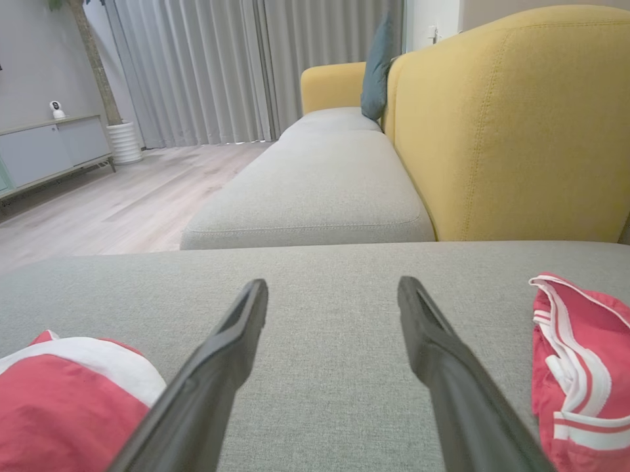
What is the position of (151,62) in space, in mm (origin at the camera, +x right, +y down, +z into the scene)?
(-1750, -1863, 3640)

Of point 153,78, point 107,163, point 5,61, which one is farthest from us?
point 153,78

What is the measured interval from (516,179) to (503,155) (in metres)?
0.049

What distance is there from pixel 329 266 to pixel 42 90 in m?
3.407

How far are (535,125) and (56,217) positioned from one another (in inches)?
95.47

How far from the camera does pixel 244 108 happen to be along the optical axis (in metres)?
3.718

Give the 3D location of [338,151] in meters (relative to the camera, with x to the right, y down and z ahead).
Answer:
(0.082, -0.294, 1.150)

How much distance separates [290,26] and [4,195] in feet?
9.298

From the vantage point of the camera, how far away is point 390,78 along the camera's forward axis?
5.483 ft

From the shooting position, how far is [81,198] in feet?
7.625

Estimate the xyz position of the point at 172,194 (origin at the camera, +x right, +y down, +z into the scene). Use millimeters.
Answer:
(-935, -270, 2181)

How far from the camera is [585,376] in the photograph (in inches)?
7.36

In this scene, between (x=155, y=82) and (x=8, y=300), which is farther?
(x=155, y=82)

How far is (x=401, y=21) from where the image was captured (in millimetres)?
3241

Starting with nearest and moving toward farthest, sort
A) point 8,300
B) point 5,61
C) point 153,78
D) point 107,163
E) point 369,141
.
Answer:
point 8,300, point 369,141, point 5,61, point 107,163, point 153,78

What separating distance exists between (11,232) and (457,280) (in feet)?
7.820

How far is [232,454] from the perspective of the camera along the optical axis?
210 millimetres

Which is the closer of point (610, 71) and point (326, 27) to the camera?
point (610, 71)

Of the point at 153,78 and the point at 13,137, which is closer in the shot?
the point at 13,137

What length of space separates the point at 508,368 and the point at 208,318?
0.286 metres

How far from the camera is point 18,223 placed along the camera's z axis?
6.387 ft

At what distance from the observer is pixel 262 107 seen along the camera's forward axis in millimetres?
3686

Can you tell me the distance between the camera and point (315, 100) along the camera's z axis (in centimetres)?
279.7
